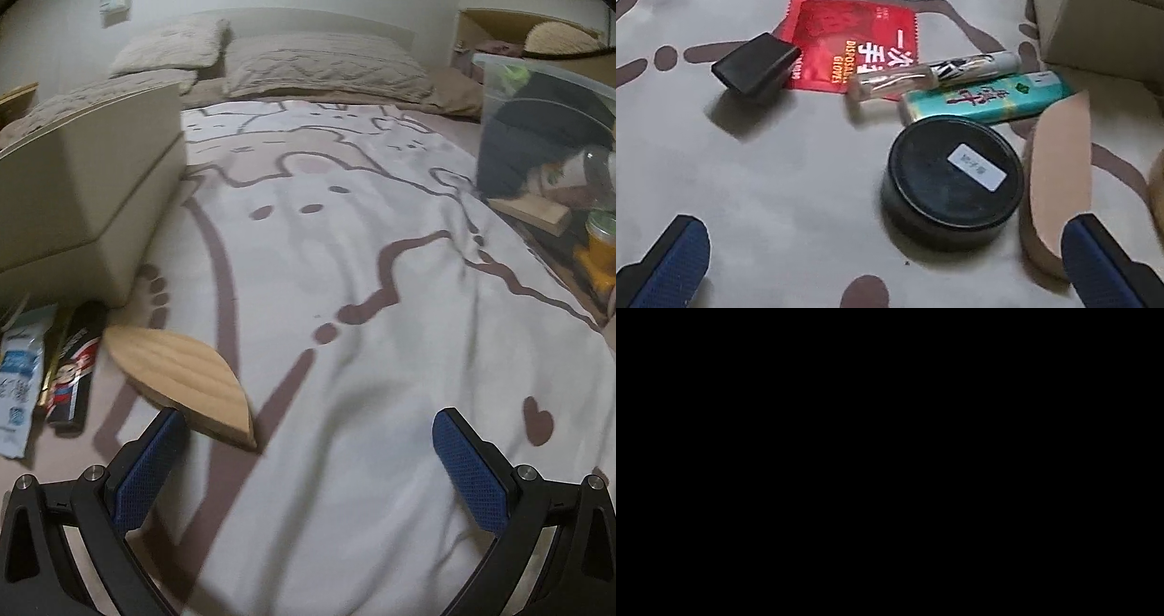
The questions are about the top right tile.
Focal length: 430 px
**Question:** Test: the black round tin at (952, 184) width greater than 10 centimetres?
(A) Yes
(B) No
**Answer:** B

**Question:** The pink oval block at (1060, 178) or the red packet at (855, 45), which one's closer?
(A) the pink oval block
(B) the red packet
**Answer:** A

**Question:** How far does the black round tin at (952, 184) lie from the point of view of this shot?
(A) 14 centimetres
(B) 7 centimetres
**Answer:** A

